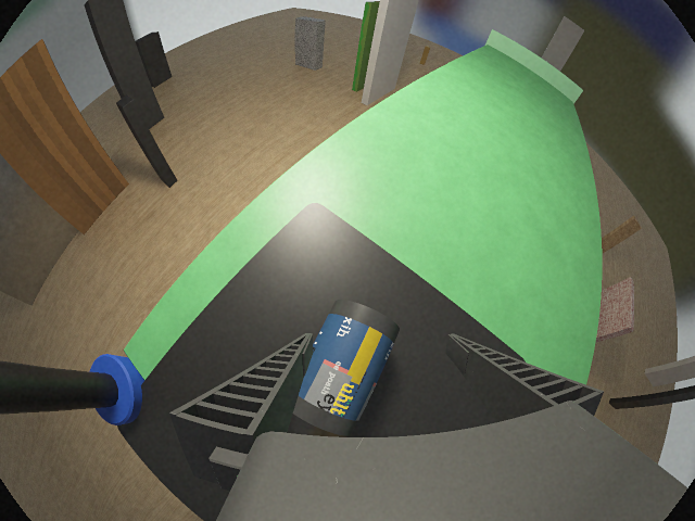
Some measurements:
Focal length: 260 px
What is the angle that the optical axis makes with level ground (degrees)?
66
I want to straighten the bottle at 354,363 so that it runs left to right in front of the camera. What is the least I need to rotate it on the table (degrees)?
65
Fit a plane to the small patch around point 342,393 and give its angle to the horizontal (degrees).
11
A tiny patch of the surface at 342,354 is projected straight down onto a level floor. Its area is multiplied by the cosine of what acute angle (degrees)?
13
